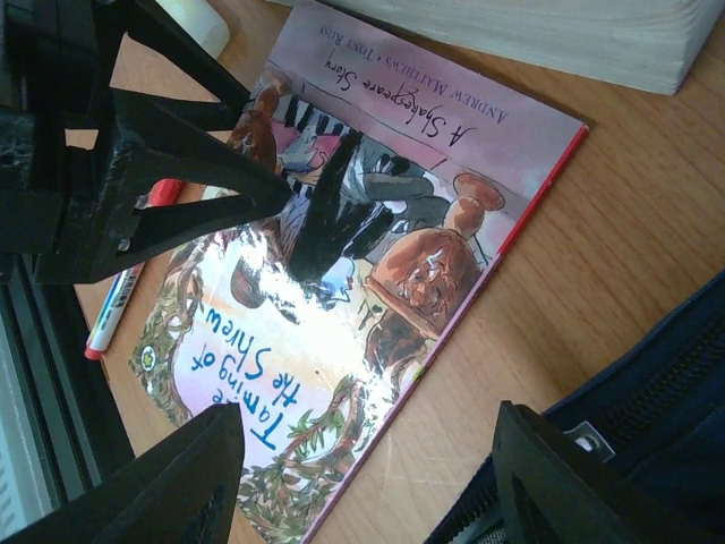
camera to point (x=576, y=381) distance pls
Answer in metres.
0.134 m

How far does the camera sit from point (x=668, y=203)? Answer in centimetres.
12.5 cm

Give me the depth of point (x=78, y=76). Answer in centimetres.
11.5 cm

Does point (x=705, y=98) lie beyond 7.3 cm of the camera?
Yes

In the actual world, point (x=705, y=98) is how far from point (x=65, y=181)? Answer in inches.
7.0 in

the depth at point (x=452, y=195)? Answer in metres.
0.156 m

